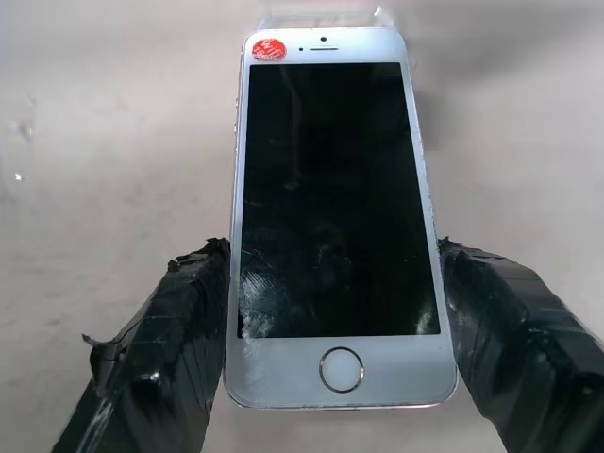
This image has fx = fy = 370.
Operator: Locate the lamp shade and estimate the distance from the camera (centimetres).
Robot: I'd need a view that shows the lamp shade, and this one doesn't.
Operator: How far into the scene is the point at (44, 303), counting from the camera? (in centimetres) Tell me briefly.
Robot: 12.0 cm.
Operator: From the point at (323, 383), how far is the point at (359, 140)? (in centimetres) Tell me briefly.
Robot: Around 6.9 cm, point to point.
